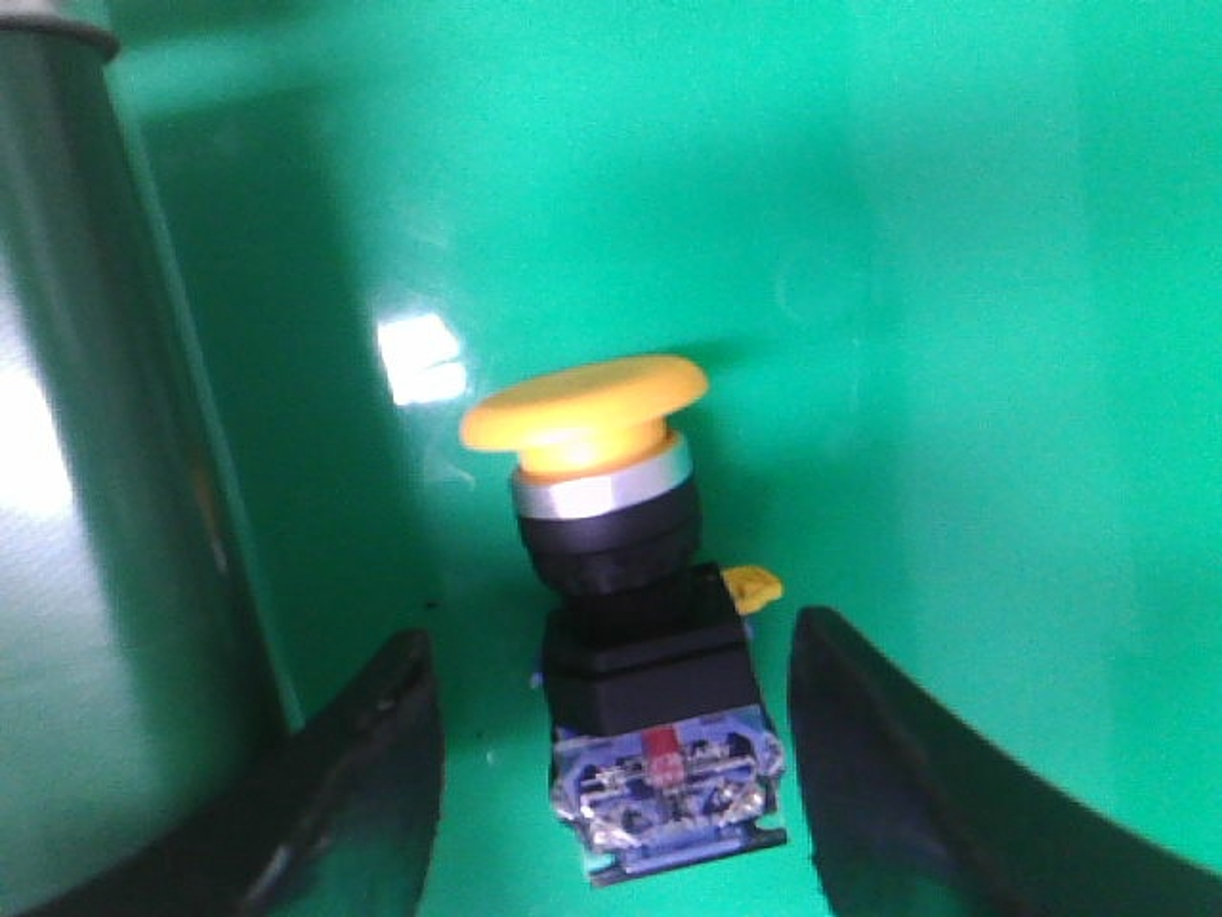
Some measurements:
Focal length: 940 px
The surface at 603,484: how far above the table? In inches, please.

1.2 inches.

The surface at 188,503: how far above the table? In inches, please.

2.1 inches.

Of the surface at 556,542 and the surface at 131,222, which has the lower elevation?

The surface at 556,542.

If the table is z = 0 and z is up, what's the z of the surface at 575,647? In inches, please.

1.0 inches.

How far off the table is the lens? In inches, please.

6.3 inches.

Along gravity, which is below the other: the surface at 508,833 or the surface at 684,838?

The surface at 508,833.

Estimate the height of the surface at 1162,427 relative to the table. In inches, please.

0.0 inches.

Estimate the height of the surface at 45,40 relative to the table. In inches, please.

2.1 inches.

